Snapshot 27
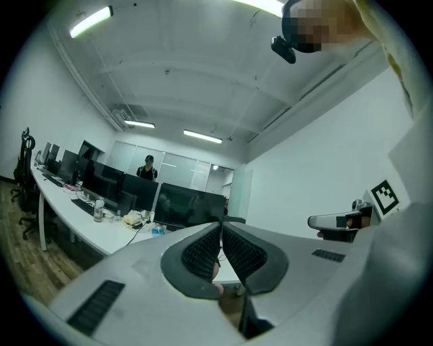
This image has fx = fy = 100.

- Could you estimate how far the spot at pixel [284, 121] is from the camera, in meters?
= 2.2
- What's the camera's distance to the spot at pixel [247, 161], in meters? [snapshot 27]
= 3.9
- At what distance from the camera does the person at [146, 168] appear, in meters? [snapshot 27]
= 1.8
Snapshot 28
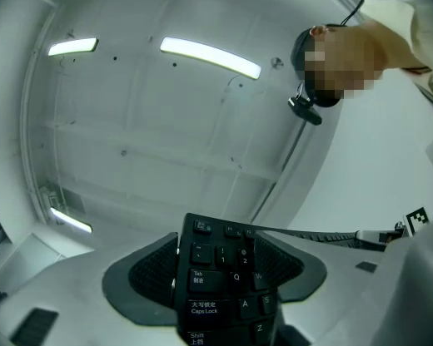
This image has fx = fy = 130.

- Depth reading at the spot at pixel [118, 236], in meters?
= 2.4
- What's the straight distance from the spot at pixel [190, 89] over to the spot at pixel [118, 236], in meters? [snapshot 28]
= 3.5
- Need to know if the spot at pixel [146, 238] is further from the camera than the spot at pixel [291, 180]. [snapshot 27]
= No.
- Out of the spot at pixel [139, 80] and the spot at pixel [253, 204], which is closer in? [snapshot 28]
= spot at pixel [139, 80]
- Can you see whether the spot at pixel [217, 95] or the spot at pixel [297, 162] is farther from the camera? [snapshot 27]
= spot at pixel [217, 95]
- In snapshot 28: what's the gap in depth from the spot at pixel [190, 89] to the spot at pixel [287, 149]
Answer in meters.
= 0.6
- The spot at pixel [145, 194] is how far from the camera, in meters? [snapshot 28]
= 2.4
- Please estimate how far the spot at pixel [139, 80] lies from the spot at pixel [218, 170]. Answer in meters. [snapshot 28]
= 2.0
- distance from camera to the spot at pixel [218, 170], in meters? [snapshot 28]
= 2.3
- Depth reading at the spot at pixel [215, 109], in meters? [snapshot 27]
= 2.8
